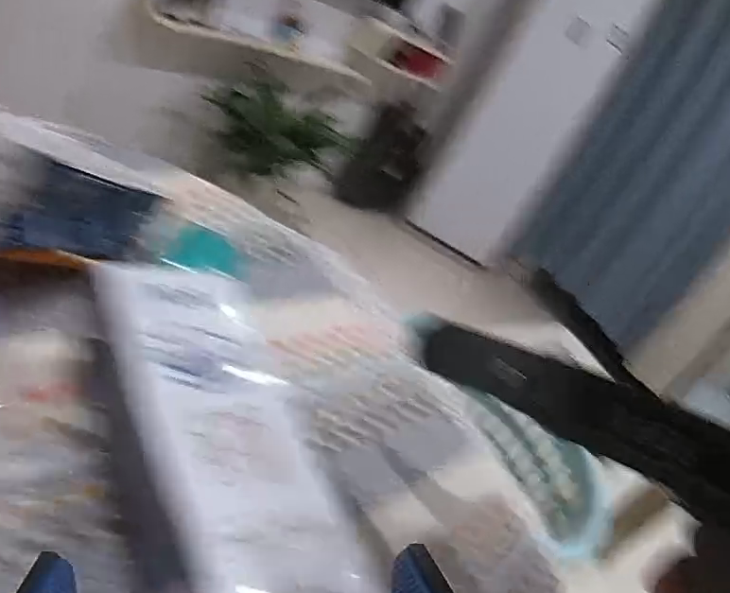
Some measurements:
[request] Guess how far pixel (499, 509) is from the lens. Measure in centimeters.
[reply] about 27.2 centimeters
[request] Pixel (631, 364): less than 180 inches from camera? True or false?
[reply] true
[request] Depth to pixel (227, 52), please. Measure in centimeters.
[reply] about 184.1 centimeters
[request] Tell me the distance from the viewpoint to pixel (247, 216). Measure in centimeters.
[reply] about 35.4 centimeters
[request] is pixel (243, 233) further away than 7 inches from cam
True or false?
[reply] true
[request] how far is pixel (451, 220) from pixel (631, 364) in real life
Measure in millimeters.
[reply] about 1079 millimeters
